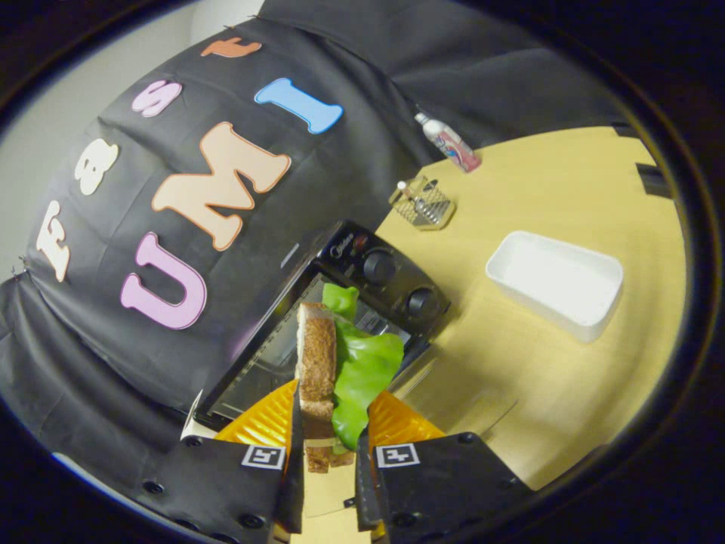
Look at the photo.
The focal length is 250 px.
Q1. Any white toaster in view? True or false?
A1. False.

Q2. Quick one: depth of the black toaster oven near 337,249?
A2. 22.0 cm.

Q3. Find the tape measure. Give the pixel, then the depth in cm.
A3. I'd need a view that shows the tape measure, and this one doesn't.

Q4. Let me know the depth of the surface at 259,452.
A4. 5.3 cm.

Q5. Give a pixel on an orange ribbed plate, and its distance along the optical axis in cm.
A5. 260,425, 7.5 cm

